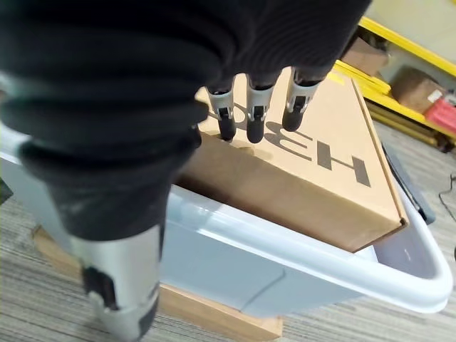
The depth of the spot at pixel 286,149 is 20.7 centimetres.
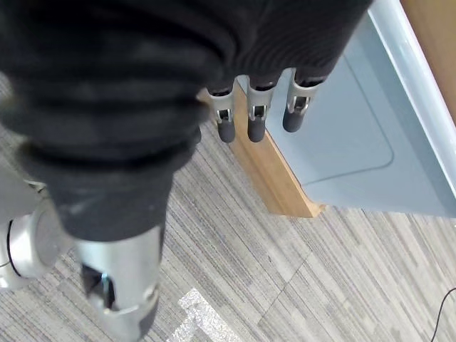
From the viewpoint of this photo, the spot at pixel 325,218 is 93.9 centimetres away.
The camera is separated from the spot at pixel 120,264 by 9.5 centimetres.
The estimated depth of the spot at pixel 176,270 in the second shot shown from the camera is 68.6 centimetres.
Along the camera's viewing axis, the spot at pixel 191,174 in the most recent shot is 72.7 centimetres out.
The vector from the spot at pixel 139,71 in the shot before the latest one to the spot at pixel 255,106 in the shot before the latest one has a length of 9.5 centimetres.
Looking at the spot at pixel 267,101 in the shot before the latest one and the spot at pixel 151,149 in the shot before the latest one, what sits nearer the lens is the spot at pixel 151,149 in the shot before the latest one.
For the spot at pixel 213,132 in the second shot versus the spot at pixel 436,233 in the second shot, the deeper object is the spot at pixel 436,233 in the second shot.
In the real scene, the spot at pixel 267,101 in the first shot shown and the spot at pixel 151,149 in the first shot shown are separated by 9.3 centimetres, point to point.
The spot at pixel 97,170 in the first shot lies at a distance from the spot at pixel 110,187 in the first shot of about 0.7 centimetres.
